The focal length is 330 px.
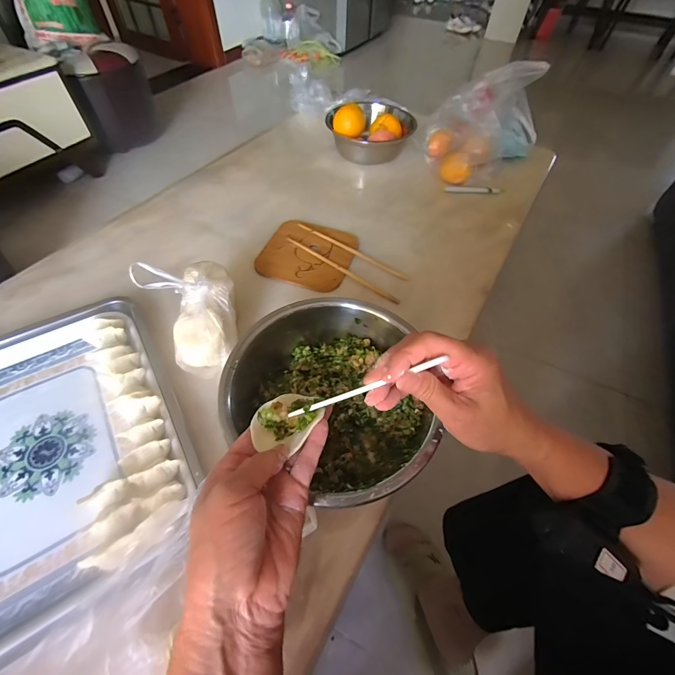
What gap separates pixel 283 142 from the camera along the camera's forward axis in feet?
2.867

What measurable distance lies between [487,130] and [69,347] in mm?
868

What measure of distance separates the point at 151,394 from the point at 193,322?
0.108 meters

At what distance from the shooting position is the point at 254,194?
2.348ft

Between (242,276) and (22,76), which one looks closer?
(242,276)

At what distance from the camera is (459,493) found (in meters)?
0.748

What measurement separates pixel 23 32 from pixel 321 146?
4.844 ft

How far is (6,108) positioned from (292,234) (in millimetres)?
1263

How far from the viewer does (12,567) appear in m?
0.326

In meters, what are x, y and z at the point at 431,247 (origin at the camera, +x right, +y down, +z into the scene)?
(0.181, -0.173, 0.634)

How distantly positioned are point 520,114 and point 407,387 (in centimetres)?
82.1

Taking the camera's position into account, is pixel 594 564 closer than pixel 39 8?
Yes

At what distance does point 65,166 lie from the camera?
136.8cm

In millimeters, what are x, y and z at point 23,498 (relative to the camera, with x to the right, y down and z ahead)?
(-337, 173, 355)

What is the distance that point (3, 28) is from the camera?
1.329 meters

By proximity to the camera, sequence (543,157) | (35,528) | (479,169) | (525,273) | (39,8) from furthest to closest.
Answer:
(39,8) > (525,273) > (543,157) > (479,169) > (35,528)

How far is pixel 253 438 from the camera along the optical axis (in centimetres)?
26.0

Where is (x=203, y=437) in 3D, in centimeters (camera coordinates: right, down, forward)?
(-16.3, 12.1, 40.1)

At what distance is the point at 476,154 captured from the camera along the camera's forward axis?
2.333ft

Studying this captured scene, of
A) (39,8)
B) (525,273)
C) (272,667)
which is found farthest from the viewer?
(39,8)

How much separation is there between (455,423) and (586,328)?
984mm

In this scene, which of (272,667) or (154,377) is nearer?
(272,667)

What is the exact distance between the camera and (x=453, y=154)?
0.734 m
